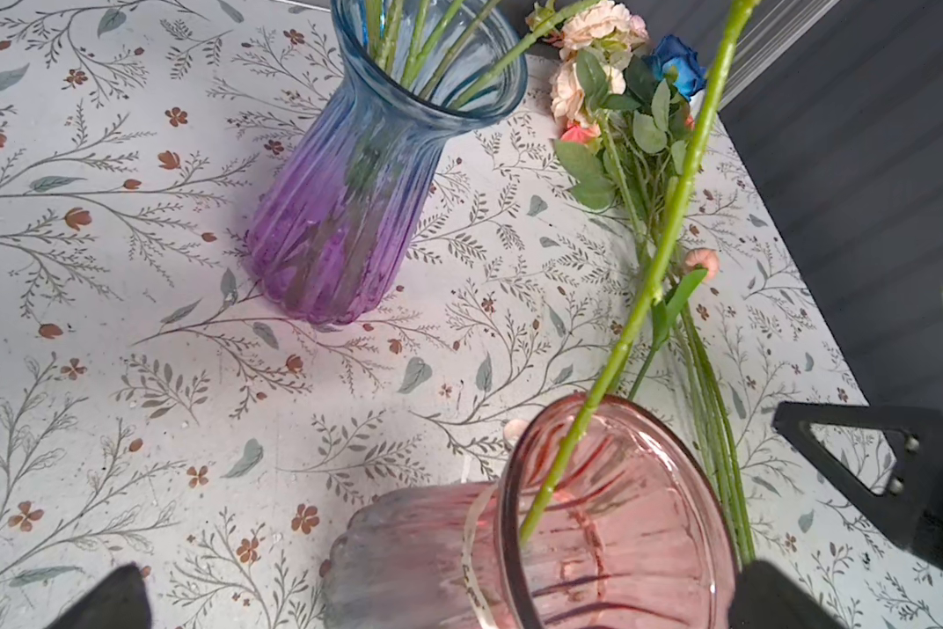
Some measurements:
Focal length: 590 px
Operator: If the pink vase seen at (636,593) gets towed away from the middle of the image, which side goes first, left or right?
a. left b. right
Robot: b
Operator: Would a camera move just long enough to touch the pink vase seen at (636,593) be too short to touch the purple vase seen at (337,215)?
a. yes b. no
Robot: a
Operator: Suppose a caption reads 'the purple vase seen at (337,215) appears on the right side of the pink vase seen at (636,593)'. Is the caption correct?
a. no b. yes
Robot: a
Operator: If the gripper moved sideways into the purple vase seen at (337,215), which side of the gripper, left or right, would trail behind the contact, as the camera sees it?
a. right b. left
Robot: a
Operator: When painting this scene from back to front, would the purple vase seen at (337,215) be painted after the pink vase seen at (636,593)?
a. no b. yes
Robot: a
